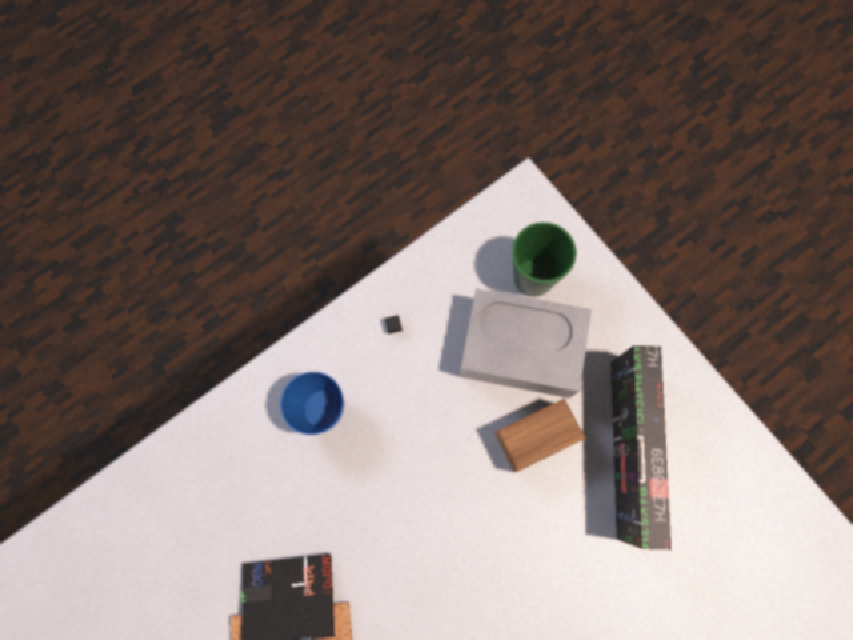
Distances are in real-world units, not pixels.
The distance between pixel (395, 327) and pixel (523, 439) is 0.19 meters.
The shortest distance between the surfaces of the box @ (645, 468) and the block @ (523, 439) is 0.04 meters.
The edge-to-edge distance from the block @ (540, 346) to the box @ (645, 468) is 0.04 meters.
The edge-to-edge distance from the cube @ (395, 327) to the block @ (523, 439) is 0.15 meters.
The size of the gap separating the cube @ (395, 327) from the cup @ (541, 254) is 0.13 meters.
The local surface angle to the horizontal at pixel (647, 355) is 0°.
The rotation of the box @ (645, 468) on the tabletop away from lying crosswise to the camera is 88°.
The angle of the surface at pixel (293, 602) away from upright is 78°.
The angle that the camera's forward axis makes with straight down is 13°.
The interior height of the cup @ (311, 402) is 0.06 meters.
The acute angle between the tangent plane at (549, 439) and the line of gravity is 90°.
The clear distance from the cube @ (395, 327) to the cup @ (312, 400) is 0.08 meters.
